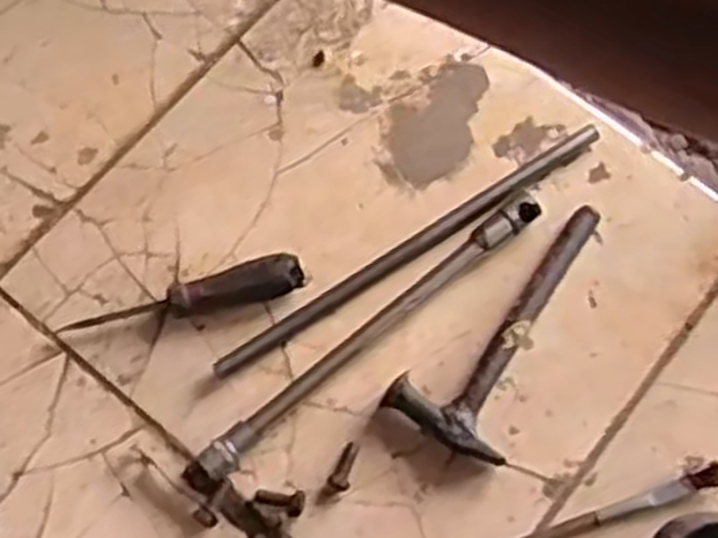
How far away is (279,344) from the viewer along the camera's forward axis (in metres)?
0.698

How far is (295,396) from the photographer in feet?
2.228

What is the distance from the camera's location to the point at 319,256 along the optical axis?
0.720 meters

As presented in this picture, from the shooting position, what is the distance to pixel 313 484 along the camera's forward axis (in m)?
0.668

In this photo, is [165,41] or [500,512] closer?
[500,512]

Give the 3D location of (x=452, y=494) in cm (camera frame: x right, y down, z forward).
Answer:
(6.2, 14.9, 67.5)

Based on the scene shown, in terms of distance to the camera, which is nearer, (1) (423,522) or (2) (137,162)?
(1) (423,522)

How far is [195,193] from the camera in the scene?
730 millimetres

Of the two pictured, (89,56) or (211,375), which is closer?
(211,375)

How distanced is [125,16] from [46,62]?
0.070m

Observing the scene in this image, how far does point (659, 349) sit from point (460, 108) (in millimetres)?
228

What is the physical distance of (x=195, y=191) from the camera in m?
0.732

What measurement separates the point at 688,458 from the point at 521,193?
21.4 centimetres

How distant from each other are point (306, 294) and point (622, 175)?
25.4 centimetres

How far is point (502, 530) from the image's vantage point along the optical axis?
0.670 metres

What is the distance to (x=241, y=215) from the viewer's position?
725 millimetres

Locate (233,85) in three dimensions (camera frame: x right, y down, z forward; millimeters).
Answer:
(-95, -138, 763)

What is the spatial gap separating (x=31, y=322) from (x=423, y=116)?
32.2cm

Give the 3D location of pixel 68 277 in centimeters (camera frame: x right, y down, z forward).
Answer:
(-20.5, 0.6, 71.2)

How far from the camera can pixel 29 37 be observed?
0.772m

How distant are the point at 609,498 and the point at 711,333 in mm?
145
